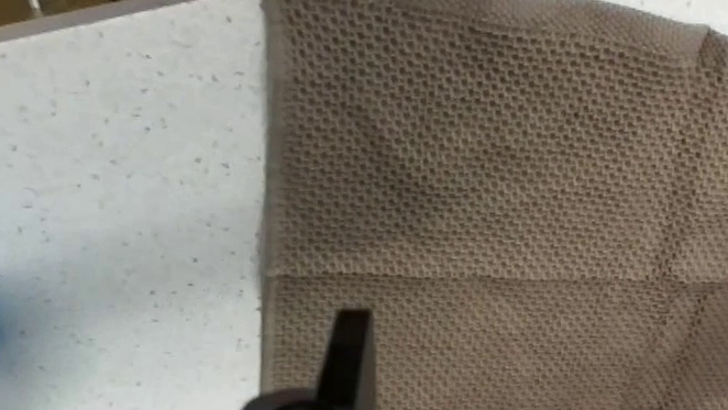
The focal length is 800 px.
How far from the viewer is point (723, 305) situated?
0.48m

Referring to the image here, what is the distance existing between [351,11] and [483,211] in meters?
0.12

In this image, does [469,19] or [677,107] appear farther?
[677,107]

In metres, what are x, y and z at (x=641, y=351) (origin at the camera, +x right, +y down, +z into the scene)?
(0.171, 0.090, 0.478)

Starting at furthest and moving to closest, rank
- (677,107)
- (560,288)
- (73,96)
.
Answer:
(560,288), (677,107), (73,96)

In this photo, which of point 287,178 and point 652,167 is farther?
point 652,167

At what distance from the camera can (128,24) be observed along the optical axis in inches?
13.67

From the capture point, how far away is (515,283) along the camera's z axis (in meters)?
0.44

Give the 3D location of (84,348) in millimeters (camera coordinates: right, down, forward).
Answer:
(-136, 71, 406)

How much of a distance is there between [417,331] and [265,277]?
9.1 cm

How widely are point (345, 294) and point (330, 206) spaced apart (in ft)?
0.17

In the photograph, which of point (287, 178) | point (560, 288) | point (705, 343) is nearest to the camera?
point (287, 178)

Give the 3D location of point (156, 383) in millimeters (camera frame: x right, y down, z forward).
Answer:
(-106, 92, 423)

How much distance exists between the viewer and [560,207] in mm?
422

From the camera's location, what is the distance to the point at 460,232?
41.6cm

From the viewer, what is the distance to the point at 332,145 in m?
0.38

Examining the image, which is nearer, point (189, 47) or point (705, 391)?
point (189, 47)

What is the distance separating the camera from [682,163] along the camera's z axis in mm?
428

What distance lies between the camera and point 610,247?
0.44 m

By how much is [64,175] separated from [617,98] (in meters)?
0.27

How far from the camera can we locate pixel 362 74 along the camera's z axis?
371 mm

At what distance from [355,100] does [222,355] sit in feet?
0.50

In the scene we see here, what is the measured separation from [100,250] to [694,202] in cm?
31.2
